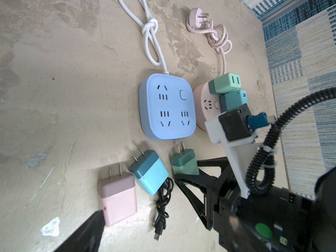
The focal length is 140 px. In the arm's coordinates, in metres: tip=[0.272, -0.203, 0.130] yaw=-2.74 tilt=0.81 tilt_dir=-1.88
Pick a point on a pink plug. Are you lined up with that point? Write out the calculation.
Pink plug: pixel (118, 194)
Spot straight below the gripper: (113, 171)
Gap right in the picture ≈ 0.000 m
Gap up in the picture ≈ -0.021 m
Picture right, in the arm's axes = (cos(yaw), sin(yaw)) = (cos(-2.74), sin(-2.74)) = (-0.920, -0.391)
Picture up, in the arm's axes = (-sin(yaw), cos(yaw)) = (0.391, -0.920)
Move = gap right * picture right + gap up * picture up = 0.000 * (-0.920, -0.391) + (-0.021) * (0.391, -0.920) = (-0.008, 0.019) m
New position = tip + move = (0.272, -0.203) + (-0.008, 0.019) = (0.264, -0.184) m
Distance to move = sqrt((-0.008)^2 + 0.019^2) = 0.021 m
Lined up (within 0.02 m)? 0.021 >= 0.02, so no
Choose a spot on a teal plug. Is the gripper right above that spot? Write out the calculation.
Teal plug: pixel (149, 172)
Spot straight below the gripper: (113, 171)
Gap right in the picture ≈ 0.040 m
Gap up in the picture ≈ -0.002 m
Picture right, in the arm's axes = (cos(yaw), sin(yaw)) = (cos(-2.74), sin(-2.74)) = (-0.920, -0.391)
Picture up, in the arm's axes = (-sin(yaw), cos(yaw)) = (0.391, -0.920)
Move = gap right * picture right + gap up * picture up = 0.040 * (-0.920, -0.391) + (-0.002) * (0.391, -0.920) = (-0.038, -0.014) m
New position = tip + move = (0.272, -0.203) + (-0.038, -0.014) = (0.234, -0.217) m
Distance to move = sqrt((-0.038)^2 + (-0.014)^2) = 0.040 m
Lined up (within 0.02 m)? 0.040 >= 0.02, so no
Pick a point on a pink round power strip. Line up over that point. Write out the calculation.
Pink round power strip: pixel (204, 104)
Spot straight below the gripper: (113, 171)
Gap right in the picture ≈ 0.164 m
Gap up in the picture ≈ 0.102 m
Picture right, in the arm's axes = (cos(yaw), sin(yaw)) = (cos(-2.74), sin(-2.74)) = (-0.920, -0.391)
Picture up, in the arm's axes = (-sin(yaw), cos(yaw)) = (0.391, -0.920)
Move = gap right * picture right + gap up * picture up = 0.164 * (-0.920, -0.391) + 0.102 * (0.391, -0.920) = (-0.111, -0.158) m
New position = tip + move = (0.272, -0.203) + (-0.111, -0.158) = (0.161, -0.361) m
Distance to move = sqrt((-0.111)^2 + (-0.158)^2) = 0.193 m
Lined up to begin with (within 0.02 m)? 0.193 >= 0.02, so no
